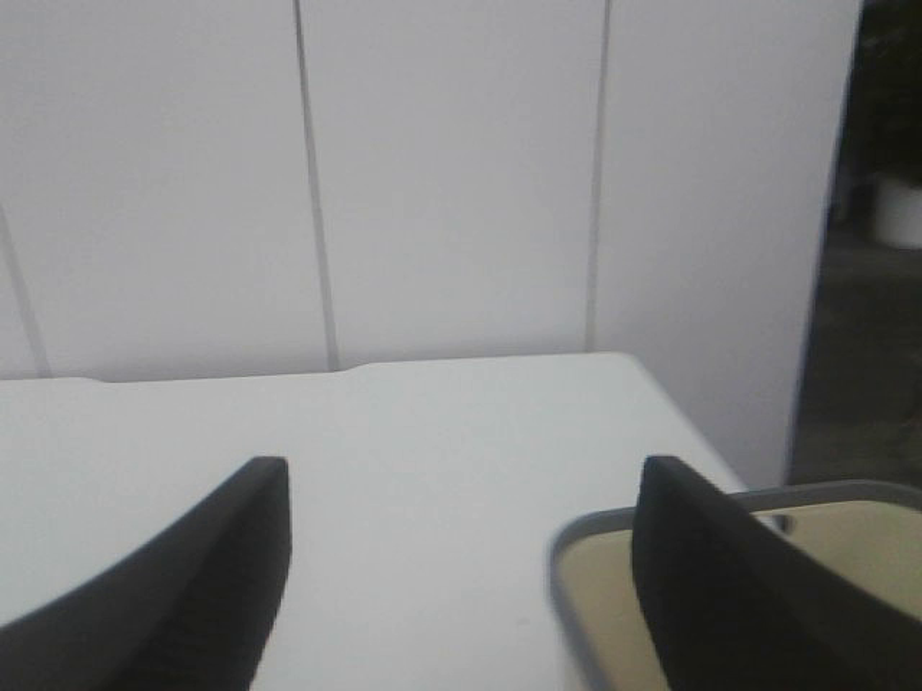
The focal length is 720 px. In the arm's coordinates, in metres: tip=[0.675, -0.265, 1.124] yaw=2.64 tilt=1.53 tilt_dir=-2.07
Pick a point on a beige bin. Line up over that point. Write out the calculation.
Beige bin: at (853, 550)
Spot straight below the gripper: below the picture
Gap right in the picture ≈ 0.269 m
Gap up in the picture ≈ 0.260 m
Picture right, in the arm's axes = (cos(yaw), sin(yaw)) = (cos(2.64), sin(2.64)) = (-0.877, 0.481)
Picture up, in the arm's axes = (-sin(yaw), cos(yaw)) = (-0.481, -0.877)
Move = gap right × picture right + gap up × picture up = 0.269 × (-0.877, 0.481) + 0.260 × (-0.481, -0.877) = (-0.361, -0.099) m
Goal = tip + move = (0.675, -0.265) + (-0.361, -0.099) = (0.314, -0.364) m
Length of the move = √((-0.361)² + (-0.099)²) = 0.374 m
Already lined up (within 0.02 m)? 0.374 ≥ 0.02, so no
